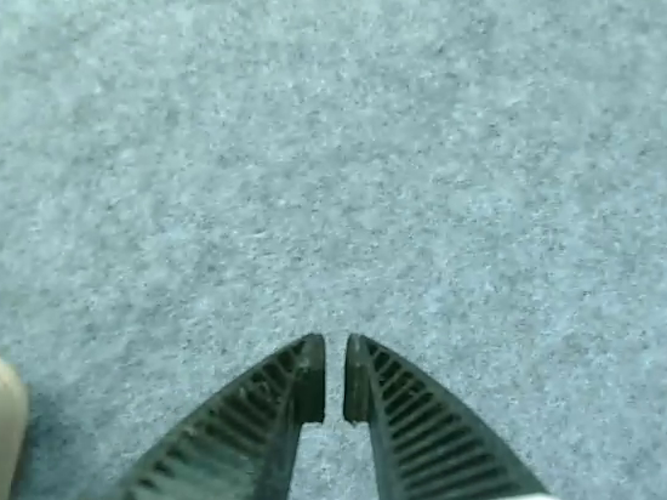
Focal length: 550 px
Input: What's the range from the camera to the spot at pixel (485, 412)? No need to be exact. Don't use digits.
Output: Nineteen centimetres
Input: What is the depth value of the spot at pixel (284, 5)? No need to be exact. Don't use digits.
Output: Twenty centimetres
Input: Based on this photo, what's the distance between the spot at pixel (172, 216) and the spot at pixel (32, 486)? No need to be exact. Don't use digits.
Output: Nine centimetres
